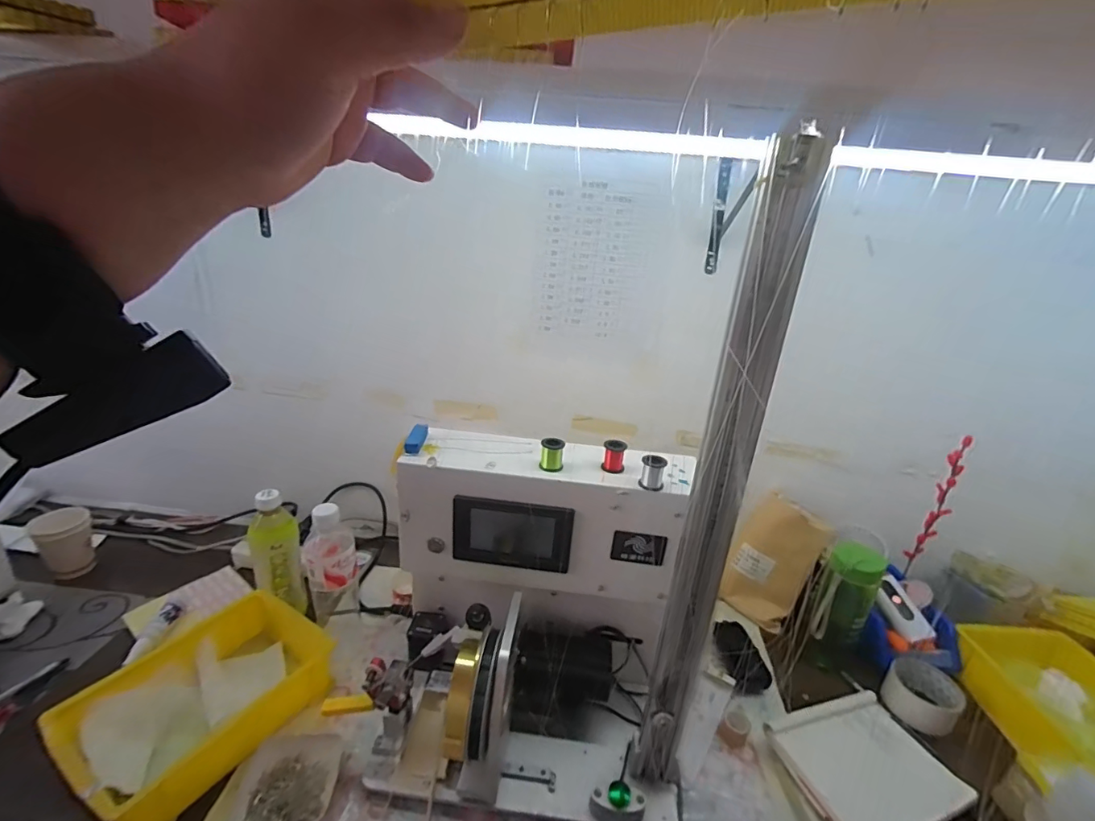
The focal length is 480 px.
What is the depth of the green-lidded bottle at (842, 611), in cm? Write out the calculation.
Edge pixels: (862, 543), (819, 666)
True span: about 19.6 cm
Apparent span = sqrt((862 - 819)^2 + (666 - 543)^2) = 130 px
Distance = focal length * true span / apparent span = 480 * 19.6 / 130 = 72.4 cm
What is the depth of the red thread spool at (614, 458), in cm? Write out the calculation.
Edge pixels: (614, 439), (614, 474)
True span: about 4.1 cm
Apparent span = 474 - 439 = 35 px
Distance = focal length * true span / apparent span = 480 * 4.1 / 35 = 56.2 cm
